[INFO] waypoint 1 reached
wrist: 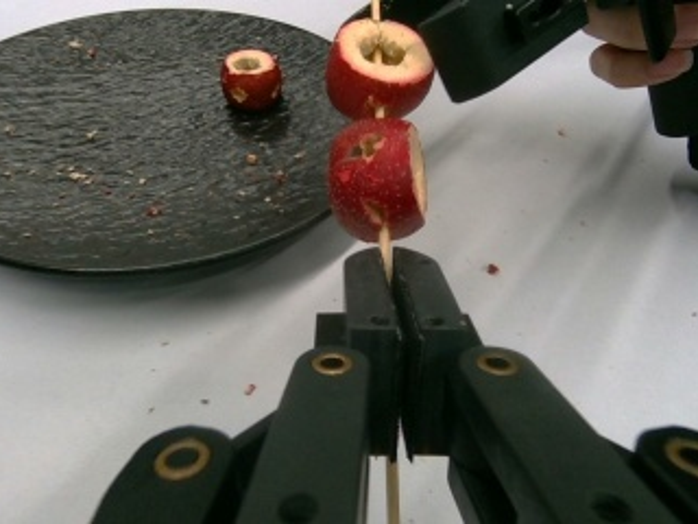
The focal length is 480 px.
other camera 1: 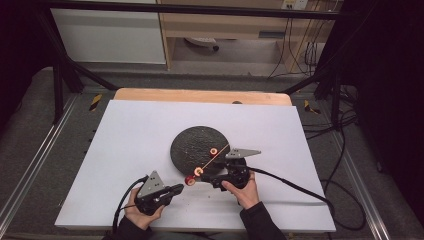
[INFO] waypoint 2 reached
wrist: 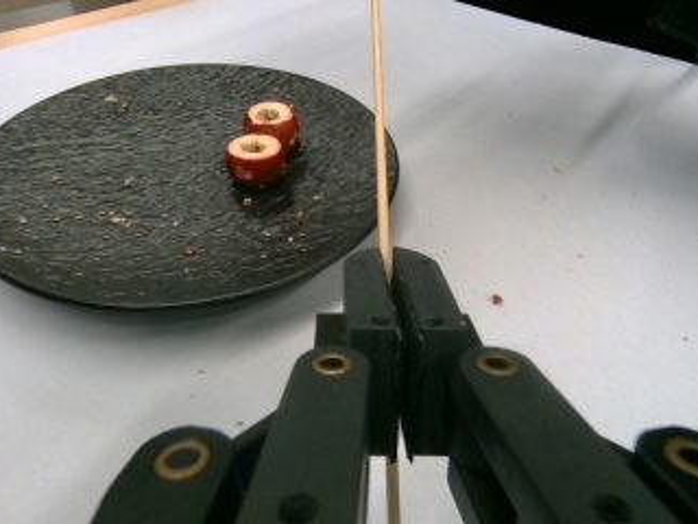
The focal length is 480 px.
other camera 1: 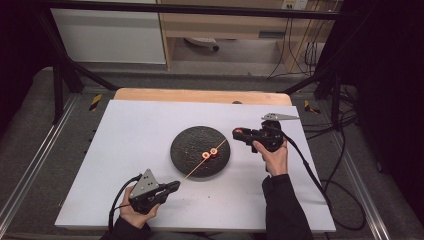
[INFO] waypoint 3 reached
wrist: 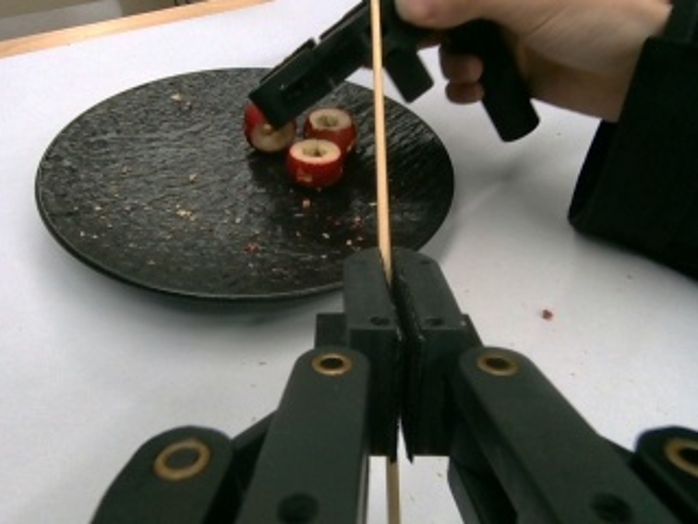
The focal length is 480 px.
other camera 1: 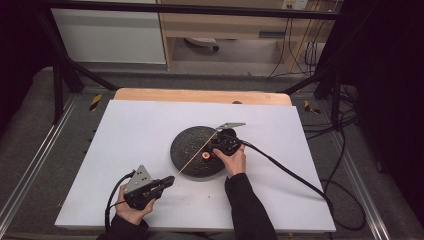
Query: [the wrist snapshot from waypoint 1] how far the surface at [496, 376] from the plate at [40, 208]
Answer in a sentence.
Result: From the surface at [496, 376] to the plate at [40, 208] it is 0.178 m.
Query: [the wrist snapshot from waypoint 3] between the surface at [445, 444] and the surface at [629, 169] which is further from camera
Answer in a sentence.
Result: When the surface at [445, 444] and the surface at [629, 169] are compared by camera distance, the farther is the surface at [629, 169].
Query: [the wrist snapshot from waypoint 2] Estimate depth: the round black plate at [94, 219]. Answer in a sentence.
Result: As far as I can tell, the round black plate at [94, 219] is 0.213 m from the camera.
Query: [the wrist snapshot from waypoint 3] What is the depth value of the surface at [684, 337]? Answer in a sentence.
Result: Along the camera's viewing axis, the surface at [684, 337] is 0.212 m out.
